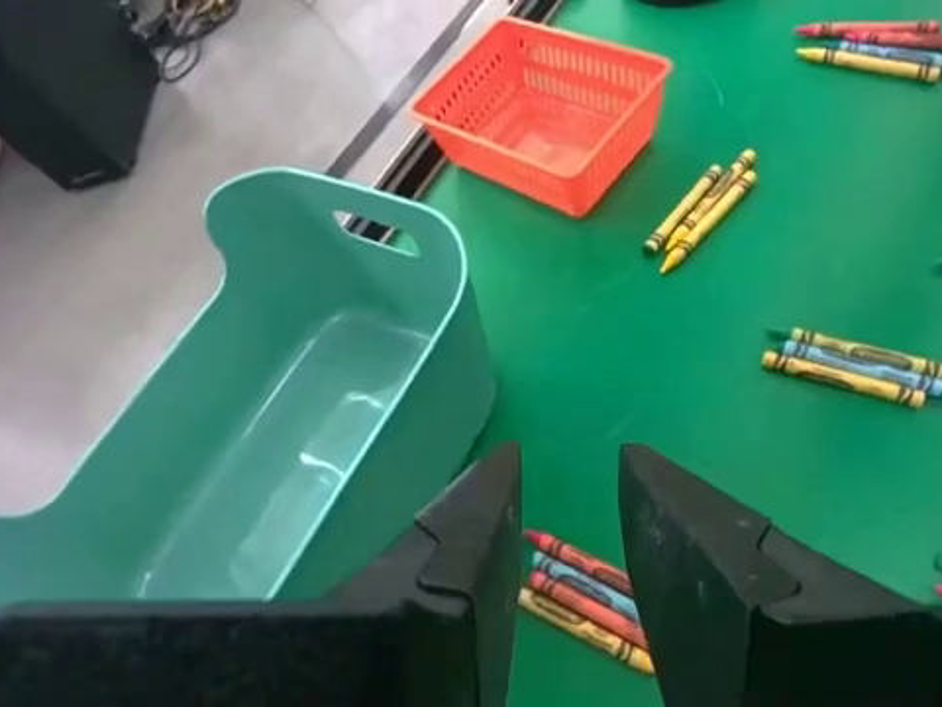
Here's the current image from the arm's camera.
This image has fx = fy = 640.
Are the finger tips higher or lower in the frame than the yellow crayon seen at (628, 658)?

higher

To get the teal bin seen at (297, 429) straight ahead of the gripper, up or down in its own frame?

down

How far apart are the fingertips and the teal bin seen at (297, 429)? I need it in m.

0.332

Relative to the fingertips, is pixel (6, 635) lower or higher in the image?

lower

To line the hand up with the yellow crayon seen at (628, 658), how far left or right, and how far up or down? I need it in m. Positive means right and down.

(0.043, 0.175)

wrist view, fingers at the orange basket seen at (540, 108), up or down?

up

